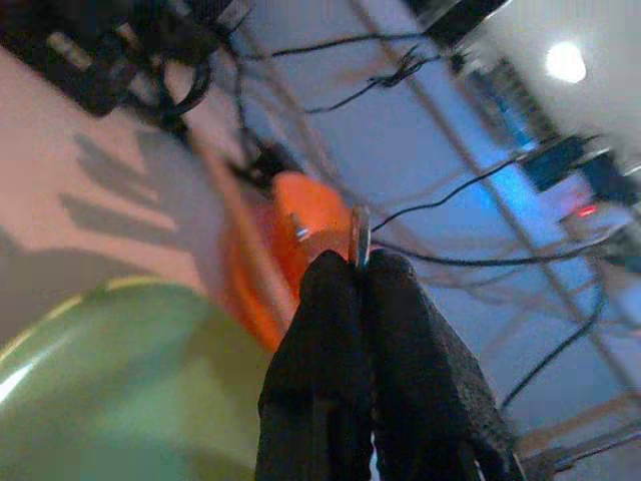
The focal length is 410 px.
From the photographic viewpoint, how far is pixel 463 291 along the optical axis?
1.688 feet

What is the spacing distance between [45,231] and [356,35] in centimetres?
39.6

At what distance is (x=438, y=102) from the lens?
45.8 centimetres

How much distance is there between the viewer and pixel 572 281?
47.9 centimetres

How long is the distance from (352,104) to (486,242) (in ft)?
0.755

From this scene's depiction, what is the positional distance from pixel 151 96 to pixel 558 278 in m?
0.478

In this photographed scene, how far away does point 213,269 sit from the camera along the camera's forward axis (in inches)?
10.92

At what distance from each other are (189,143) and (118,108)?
0.066 m

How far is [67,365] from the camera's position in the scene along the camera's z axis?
0.472 feet

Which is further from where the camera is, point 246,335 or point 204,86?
point 204,86

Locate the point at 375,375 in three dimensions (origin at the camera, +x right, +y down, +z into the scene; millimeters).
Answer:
(9, 22, 66)

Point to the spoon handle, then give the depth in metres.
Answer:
(360,235), 0.091 metres

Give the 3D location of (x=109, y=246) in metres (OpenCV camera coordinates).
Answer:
(-0.112, 0.003, 0.214)

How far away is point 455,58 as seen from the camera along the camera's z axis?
439 millimetres

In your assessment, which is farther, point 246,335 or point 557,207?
point 557,207

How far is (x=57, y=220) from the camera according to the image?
7.77 inches

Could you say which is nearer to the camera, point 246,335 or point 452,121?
point 246,335

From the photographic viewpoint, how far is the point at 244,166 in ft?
1.398
